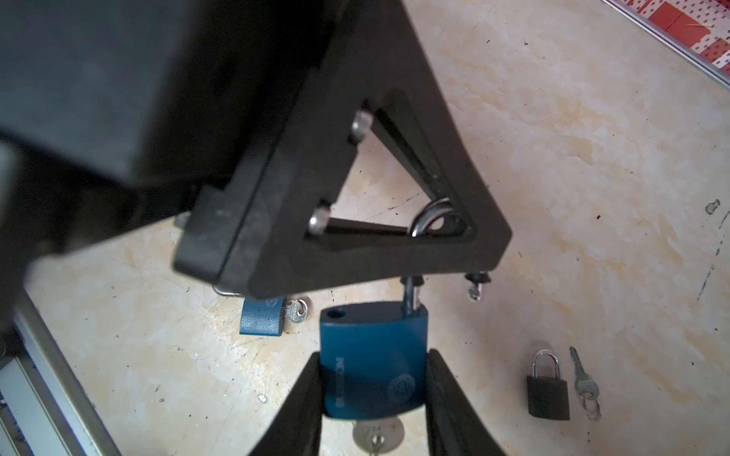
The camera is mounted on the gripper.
The position of the silver key seen at column 377, row 434, relative to the shackle seen at column 432, row 217 in the camera's left/right, up/down and forward/back directions, is 0.7 in to the left, 2.7 in down and 0.2 in forward.
the location of the blue padlock seen at column 371, row 355 relative to the shackle seen at column 432, row 217, in camera left/right, up/down, forward/back: 0.8 in to the left, 1.7 in down and 0.1 in forward
